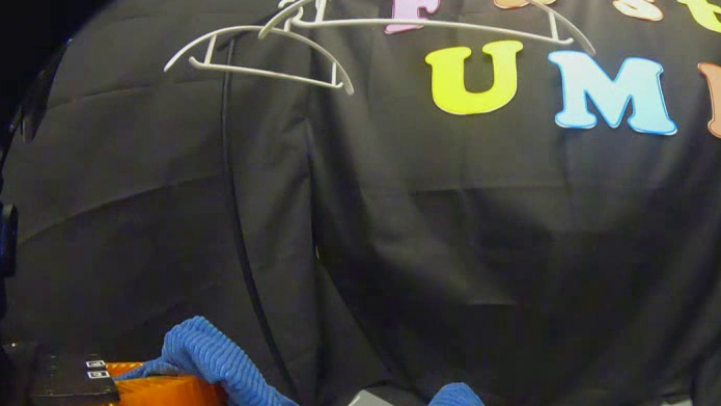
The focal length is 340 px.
Looking through the camera, the spot at pixel (437, 281) is about 94.4 cm away.
From where the picture was taken, the spot at pixel (446, 193) is about 95.3 cm away.
Given the spot at pixel (223, 323) and the spot at pixel (325, 360), the farther one from the lens is the spot at pixel (325, 360).
The picture puts the spot at pixel (273, 244) at a depth of 108.1 cm.
